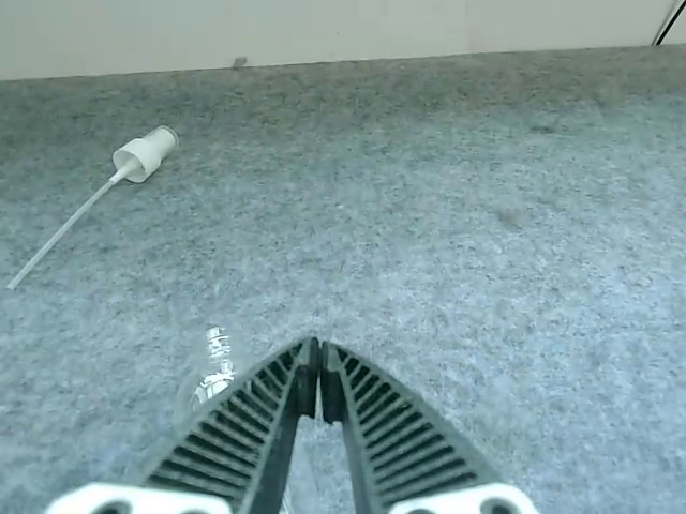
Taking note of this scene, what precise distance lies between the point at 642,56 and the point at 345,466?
0.46 meters

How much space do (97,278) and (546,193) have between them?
0.872ft

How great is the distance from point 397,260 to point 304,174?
94 millimetres

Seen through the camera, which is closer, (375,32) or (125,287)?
(125,287)

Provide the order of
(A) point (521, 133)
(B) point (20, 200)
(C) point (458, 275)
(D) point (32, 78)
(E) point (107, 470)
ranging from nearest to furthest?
(E) point (107, 470)
(C) point (458, 275)
(B) point (20, 200)
(A) point (521, 133)
(D) point (32, 78)

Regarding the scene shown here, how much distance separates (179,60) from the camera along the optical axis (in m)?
0.40

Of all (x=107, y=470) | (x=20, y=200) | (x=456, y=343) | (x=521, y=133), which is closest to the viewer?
(x=107, y=470)

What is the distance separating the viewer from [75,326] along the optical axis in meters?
0.23

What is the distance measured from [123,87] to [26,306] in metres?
0.22

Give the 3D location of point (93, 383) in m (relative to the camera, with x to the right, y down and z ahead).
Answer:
(-0.113, 0.054, 0.209)

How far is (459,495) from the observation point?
0.250 feet

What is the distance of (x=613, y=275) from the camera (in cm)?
26.0

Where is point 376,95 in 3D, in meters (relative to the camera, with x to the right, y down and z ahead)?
(0.017, -0.129, 0.384)

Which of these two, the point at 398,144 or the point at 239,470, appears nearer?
the point at 239,470

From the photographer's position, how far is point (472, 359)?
0.728 feet

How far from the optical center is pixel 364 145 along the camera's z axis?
0.34 m

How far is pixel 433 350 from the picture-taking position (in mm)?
225

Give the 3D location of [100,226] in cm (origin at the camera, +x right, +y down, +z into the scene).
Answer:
(-14.5, -1.8, 27.6)

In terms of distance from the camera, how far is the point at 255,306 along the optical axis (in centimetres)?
23.9

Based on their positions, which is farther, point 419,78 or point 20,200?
point 419,78

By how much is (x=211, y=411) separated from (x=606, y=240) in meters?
0.25

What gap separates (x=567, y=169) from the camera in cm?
32.5

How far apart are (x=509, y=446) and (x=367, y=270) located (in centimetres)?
10.9
